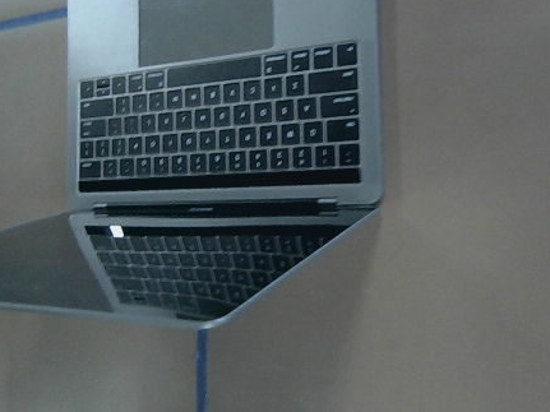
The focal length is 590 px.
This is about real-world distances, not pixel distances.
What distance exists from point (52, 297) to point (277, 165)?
8.06 inches

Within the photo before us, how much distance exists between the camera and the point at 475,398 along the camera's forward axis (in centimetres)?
38.7

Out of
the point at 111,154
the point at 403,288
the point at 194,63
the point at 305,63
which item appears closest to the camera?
the point at 403,288

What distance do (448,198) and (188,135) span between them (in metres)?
0.221

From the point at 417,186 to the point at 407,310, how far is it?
8.7cm

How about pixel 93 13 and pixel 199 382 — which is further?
pixel 93 13

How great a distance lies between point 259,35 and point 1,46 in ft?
1.042

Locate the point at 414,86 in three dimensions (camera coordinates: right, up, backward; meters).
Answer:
(0.098, 0.085, -0.409)

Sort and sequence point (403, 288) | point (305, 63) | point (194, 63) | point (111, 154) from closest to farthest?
point (403, 288)
point (305, 63)
point (194, 63)
point (111, 154)

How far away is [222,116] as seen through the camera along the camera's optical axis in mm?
479

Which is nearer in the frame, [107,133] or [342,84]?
[342,84]

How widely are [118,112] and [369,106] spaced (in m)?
0.238

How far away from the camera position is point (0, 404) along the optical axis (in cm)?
61.0

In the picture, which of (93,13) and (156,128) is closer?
(156,128)

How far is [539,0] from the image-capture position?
1.210 feet

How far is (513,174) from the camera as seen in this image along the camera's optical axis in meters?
0.376

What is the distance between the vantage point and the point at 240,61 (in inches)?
18.57

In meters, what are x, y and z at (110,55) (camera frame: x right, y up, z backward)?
(-0.149, 0.137, -0.539)

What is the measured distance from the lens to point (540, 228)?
0.368m

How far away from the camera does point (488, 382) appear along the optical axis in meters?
0.383

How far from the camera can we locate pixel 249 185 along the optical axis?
18.30 inches

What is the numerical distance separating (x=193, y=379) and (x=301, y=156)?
207 mm

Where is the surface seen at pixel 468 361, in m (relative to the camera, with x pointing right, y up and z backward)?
(0.129, -0.103, -0.389)
